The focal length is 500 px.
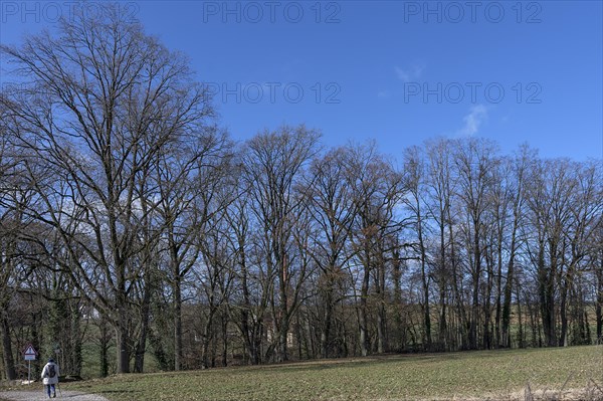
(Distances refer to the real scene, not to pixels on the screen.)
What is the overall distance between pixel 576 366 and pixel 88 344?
37.3m

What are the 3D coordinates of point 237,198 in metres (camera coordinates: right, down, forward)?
(-4.60, -0.15, 36.41)

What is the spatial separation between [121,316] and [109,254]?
3.05m

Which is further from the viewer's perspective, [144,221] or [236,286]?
[236,286]

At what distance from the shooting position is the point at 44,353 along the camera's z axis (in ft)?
112

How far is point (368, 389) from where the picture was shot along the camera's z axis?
600 inches

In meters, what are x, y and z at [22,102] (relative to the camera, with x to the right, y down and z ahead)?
(-11.74, -4.14, 21.23)

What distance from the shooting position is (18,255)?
21047 millimetres

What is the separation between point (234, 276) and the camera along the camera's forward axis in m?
38.1

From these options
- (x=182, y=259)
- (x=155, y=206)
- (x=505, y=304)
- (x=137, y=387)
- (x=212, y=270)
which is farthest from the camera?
(x=505, y=304)

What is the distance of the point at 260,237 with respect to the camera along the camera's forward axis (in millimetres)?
41031

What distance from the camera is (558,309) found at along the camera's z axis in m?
50.6

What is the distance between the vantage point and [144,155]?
24750mm

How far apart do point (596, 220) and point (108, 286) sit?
42.5m

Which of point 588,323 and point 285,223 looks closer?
point 285,223

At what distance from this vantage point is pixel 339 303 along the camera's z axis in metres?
43.9

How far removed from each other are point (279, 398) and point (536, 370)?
1038 centimetres

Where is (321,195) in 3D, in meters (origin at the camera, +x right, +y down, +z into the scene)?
(1.64, -0.42, 42.25)

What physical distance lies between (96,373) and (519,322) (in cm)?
4207

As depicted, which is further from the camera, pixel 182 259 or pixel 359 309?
pixel 359 309

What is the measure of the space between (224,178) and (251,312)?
13.5 metres

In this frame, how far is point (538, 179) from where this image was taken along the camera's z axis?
155ft

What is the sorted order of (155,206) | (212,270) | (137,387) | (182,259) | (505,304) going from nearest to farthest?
(137,387) → (155,206) → (182,259) → (212,270) → (505,304)
